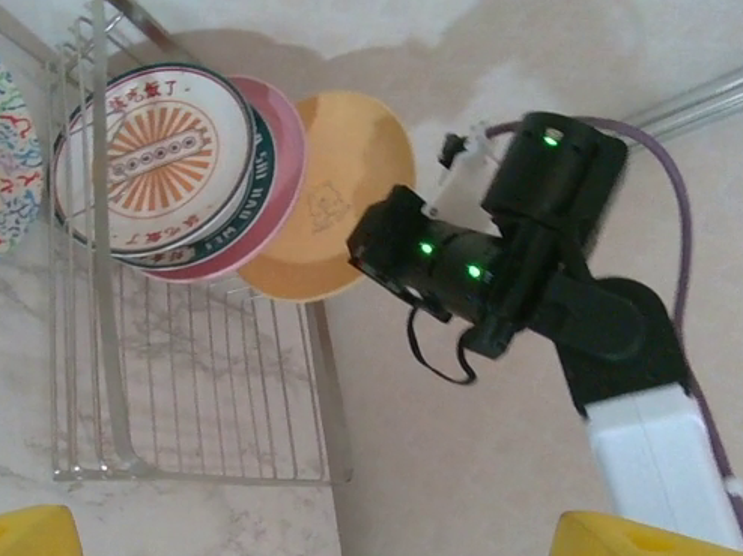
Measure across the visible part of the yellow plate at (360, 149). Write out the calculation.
Real span ≈ 19.0 cm
Edge pixels: (301, 300), (372, 97)
Span in the image = √((372 - 301)² + (300 - 97)²) = 215 px
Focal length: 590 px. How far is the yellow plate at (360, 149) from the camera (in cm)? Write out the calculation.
Distance = focal length · real span / span in the image = 590 · 19.0 / 215 = 52.1 cm
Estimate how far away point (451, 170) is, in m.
0.433
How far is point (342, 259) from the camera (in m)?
0.514
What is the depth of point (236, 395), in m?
0.664
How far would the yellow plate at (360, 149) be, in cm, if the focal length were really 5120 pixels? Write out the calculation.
Distance = focal length · real span / span in the image = 5120 · 19.0 / 215 = 452.5 cm
